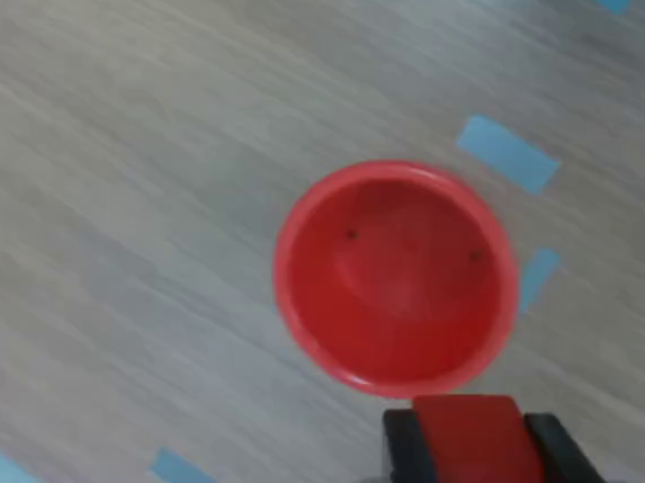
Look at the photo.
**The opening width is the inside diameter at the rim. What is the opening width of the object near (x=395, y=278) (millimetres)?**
86 millimetres

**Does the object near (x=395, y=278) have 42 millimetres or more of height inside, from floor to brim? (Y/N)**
Y

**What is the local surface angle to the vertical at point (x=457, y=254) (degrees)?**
78°

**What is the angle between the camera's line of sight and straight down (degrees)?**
21°

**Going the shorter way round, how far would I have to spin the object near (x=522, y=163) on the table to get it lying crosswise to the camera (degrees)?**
32°

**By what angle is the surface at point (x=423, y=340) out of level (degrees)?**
88°

